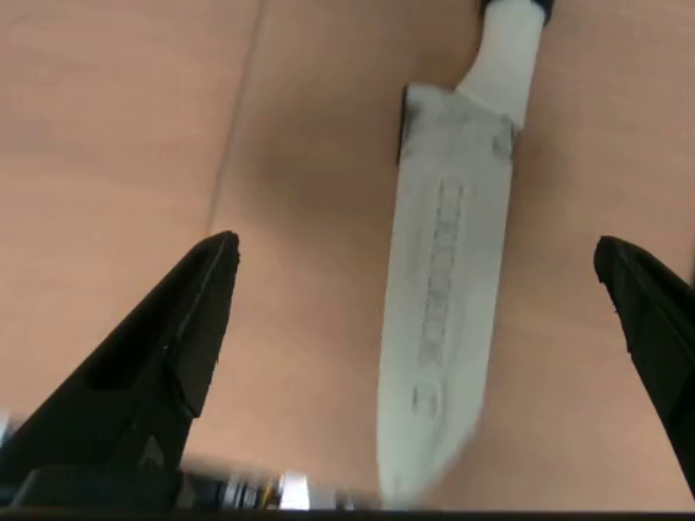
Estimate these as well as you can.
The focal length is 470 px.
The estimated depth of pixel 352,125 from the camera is 189 millimetres.
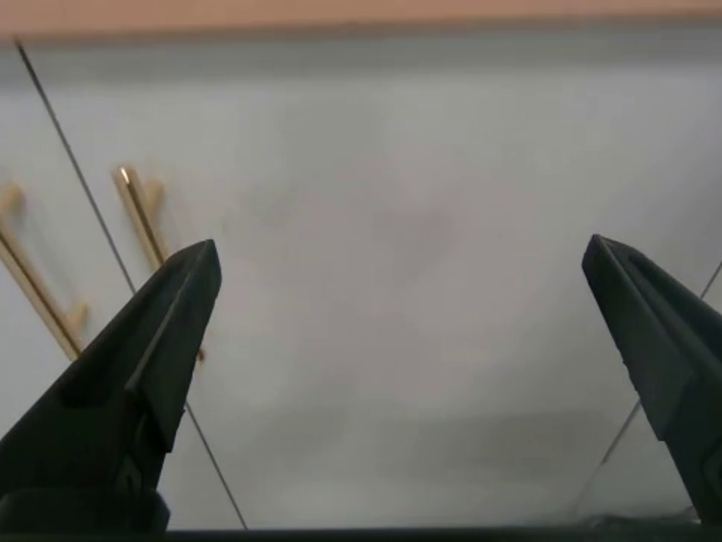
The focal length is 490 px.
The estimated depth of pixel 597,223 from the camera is 317 millimetres.
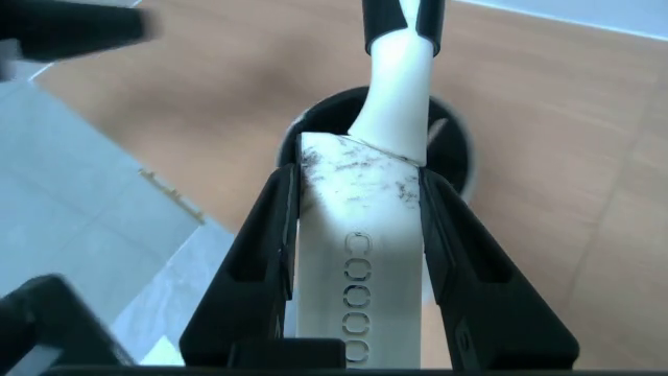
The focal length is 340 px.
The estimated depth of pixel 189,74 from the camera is 699 millimetres.
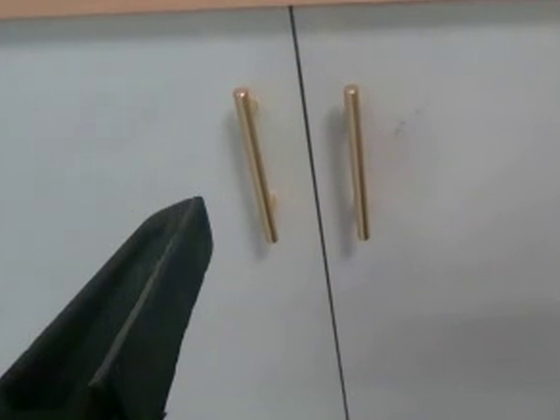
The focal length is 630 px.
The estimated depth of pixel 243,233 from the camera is 581 millimetres.
